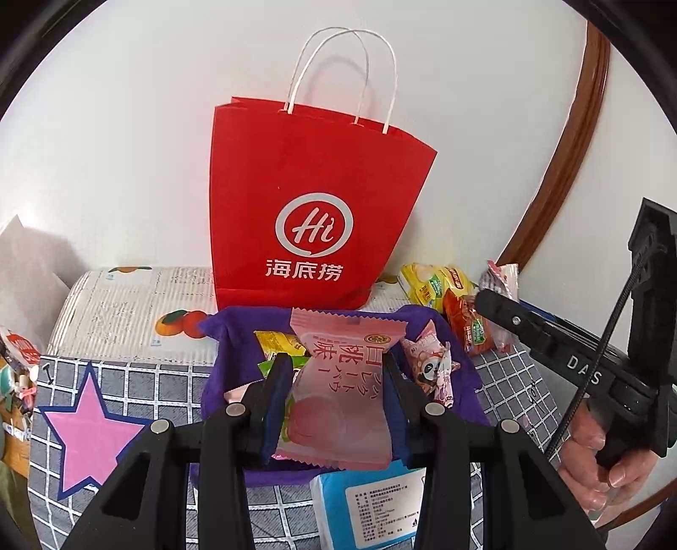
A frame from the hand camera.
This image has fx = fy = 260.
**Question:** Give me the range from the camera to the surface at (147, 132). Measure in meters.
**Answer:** Its depth is about 0.223 meters.

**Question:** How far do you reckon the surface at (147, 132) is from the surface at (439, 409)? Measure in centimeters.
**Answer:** Straight line: 40.1 centimeters.

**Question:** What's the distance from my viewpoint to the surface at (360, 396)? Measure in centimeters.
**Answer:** Depth: 10.0 centimeters.

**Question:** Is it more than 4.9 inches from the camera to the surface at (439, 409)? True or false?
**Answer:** False.

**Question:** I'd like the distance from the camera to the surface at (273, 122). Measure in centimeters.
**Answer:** The surface at (273, 122) sits about 18.0 centimeters away.

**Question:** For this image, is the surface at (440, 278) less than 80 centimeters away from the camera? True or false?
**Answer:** True.

